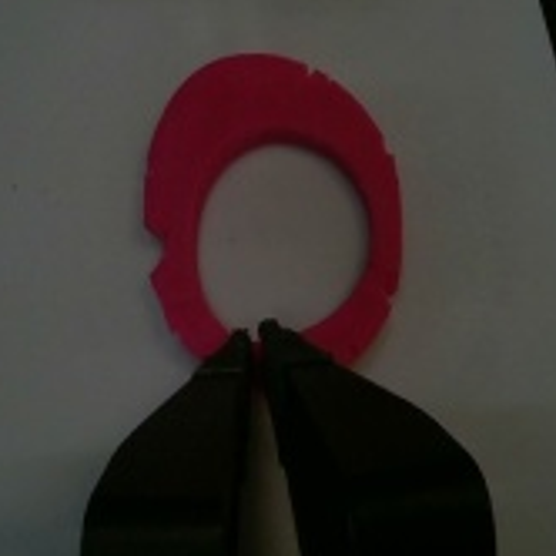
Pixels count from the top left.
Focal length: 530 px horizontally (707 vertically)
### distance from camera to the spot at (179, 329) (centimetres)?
about 14.1 cm

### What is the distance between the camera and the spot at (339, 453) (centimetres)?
about 8.2 cm

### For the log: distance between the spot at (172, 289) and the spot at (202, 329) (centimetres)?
about 1.2 cm

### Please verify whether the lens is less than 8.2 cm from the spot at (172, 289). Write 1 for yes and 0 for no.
0

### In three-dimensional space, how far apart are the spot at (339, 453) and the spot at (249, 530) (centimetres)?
about 5.7 cm

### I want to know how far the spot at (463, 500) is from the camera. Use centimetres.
about 7.4 cm

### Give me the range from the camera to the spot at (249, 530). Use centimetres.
about 13.0 cm

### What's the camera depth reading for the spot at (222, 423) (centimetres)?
about 9.2 cm

